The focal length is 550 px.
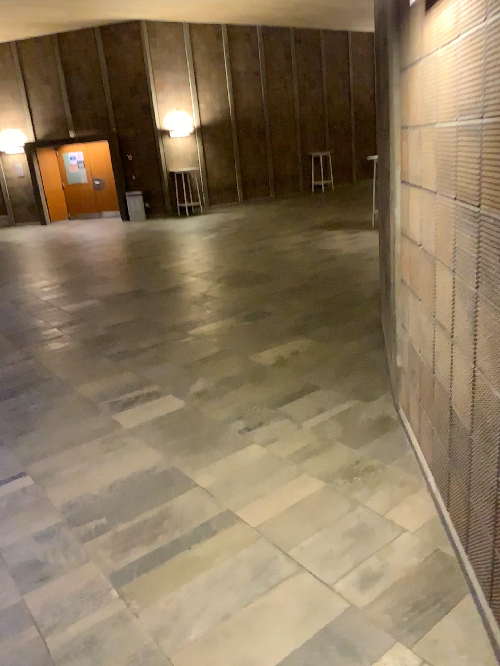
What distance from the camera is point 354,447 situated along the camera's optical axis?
2.95 m

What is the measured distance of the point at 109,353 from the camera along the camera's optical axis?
4.75 m

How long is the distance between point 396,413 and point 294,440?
0.63m

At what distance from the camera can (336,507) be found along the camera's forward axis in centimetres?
248

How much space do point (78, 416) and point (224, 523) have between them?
1573 millimetres

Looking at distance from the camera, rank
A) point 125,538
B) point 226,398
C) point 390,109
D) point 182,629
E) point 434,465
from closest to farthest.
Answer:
point 182,629
point 434,465
point 125,538
point 390,109
point 226,398

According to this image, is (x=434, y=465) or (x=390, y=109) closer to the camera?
(x=434, y=465)

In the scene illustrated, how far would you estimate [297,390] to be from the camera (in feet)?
12.2

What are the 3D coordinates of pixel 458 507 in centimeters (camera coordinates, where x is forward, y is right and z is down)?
(200, 76, 66)

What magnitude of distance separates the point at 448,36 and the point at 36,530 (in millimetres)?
2555

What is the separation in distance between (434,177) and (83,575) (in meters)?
2.07

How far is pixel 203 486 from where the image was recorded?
2.75 m

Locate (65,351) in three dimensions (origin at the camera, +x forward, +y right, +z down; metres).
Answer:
(4.91, -1.63, 0.23)

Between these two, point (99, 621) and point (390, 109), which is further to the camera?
point (390, 109)

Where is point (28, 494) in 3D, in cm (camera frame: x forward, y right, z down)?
(280, -111, 85)

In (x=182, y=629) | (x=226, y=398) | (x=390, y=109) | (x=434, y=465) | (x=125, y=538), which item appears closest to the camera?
(x=182, y=629)

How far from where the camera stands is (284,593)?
2.03 m

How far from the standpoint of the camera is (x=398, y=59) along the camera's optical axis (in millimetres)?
2641

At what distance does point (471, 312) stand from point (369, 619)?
1094mm

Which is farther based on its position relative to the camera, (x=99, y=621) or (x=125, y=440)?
(x=125, y=440)

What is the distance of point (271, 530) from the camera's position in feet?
7.77

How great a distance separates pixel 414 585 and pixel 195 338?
3229 millimetres

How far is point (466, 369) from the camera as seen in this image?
1845 mm
